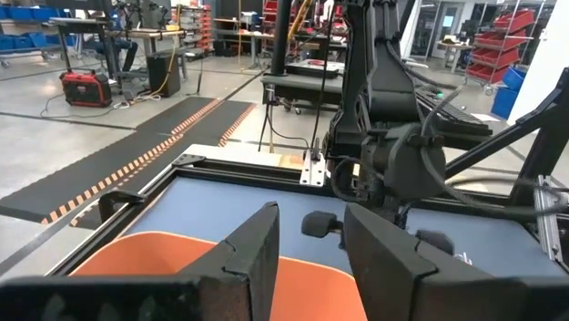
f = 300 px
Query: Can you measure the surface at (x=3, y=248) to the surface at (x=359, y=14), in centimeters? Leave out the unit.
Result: 198.5
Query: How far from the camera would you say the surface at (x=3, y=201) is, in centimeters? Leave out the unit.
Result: 183.6
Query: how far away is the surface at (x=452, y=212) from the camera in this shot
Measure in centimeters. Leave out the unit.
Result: 60.4
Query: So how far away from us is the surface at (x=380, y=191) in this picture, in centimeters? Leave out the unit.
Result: 35.4
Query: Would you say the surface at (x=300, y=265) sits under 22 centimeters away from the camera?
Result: Nope
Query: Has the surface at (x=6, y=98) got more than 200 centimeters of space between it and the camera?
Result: Yep
